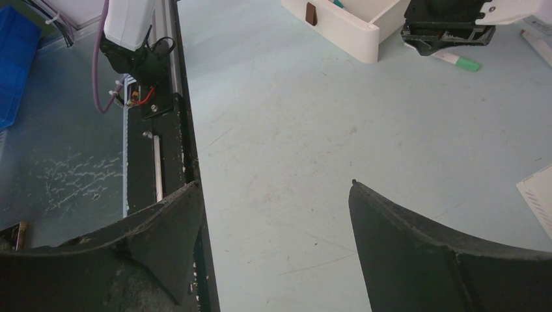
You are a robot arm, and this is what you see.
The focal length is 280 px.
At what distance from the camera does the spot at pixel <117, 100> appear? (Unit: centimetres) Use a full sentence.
The z-distance from the camera to the spot at pixel <117, 100> is 61.2 centimetres.
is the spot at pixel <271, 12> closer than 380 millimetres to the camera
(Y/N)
N
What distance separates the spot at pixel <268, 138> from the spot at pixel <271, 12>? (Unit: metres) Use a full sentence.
As the crow flies, the spot at pixel <268, 138> to the spot at pixel <271, 12> is 0.295 metres.
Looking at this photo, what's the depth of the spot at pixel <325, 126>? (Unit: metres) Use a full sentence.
From where the picture was taken, the spot at pixel <325, 126> is about 0.457 metres away.
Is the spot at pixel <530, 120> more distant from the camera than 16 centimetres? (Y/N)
Y
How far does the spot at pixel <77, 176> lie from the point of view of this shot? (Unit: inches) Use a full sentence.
Measured from the camera, the spot at pixel <77, 176> is 22.0 inches away.
